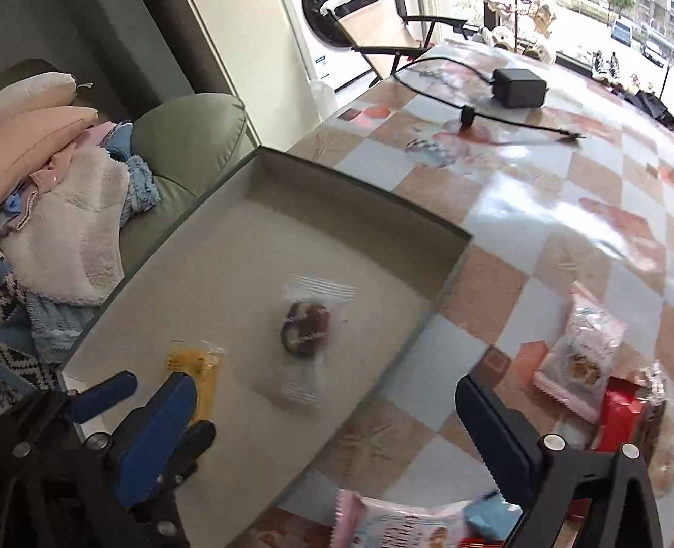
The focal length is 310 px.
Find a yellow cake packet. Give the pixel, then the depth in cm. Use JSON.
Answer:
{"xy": [192, 361], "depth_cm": 18.5}

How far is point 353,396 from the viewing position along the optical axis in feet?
0.579

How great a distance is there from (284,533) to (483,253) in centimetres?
23.1

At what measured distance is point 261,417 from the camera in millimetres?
178

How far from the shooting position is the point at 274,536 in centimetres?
13.8

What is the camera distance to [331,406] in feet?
0.576

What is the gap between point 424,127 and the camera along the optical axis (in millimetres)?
296

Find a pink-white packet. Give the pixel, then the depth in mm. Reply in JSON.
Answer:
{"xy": [397, 537], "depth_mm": 117}

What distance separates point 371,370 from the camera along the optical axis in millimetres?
183

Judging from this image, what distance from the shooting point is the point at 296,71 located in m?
0.854

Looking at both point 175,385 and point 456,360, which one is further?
point 456,360

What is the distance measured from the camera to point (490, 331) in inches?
7.17

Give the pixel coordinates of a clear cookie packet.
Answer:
(580, 348)

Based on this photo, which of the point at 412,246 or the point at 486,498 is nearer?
the point at 486,498

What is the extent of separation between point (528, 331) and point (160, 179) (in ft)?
1.959

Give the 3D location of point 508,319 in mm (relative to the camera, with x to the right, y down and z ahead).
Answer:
(113, 29, 183)

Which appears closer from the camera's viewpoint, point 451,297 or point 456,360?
point 456,360

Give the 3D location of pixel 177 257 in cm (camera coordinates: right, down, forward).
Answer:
(-14.0, -1.5, 25.0)

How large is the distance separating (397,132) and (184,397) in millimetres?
303

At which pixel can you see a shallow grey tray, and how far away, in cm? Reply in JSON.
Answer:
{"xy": [363, 191], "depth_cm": 22.3}

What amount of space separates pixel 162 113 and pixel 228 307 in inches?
24.93
